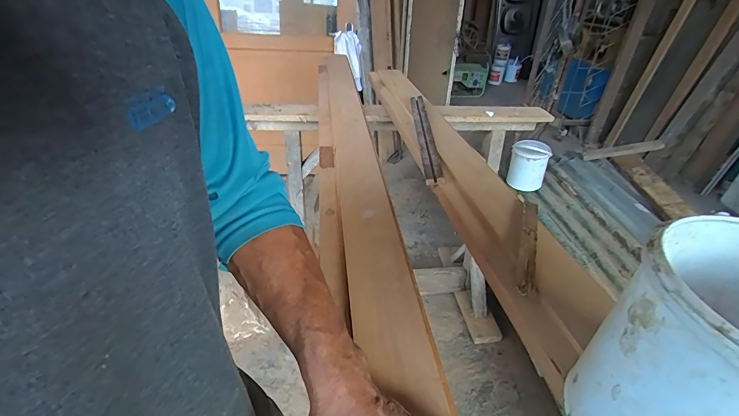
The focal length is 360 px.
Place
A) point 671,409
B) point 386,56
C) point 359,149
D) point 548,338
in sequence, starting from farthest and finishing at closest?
point 386,56 > point 359,149 > point 548,338 > point 671,409

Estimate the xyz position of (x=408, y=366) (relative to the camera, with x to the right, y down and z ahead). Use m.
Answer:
(0.041, 0.167, 0.377)

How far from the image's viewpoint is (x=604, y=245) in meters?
1.618

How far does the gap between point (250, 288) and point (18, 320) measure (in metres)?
0.205

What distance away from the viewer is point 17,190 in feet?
0.432

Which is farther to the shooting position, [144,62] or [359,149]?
[359,149]

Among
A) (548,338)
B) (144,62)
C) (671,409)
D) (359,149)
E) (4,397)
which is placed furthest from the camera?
(359,149)

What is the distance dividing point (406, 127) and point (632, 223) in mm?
1383

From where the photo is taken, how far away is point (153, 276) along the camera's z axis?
0.205 meters

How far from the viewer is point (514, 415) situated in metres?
1.237

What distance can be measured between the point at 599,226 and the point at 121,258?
6.601 feet

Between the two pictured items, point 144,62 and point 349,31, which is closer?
point 144,62

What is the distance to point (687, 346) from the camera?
0.736ft

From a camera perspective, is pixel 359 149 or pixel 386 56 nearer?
pixel 359 149

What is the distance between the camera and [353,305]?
0.440 metres

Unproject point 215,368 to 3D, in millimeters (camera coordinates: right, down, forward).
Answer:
(-119, 123, 275)

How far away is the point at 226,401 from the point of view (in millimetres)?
295

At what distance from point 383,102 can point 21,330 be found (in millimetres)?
1108

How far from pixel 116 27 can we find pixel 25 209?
0.100 m

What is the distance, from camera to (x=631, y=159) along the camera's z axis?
223.2cm

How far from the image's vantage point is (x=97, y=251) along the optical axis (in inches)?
6.57

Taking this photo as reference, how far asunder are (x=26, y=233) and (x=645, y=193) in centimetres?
229.0

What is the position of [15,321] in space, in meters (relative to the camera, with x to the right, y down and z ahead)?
(-0.138, 0.044, 0.139)
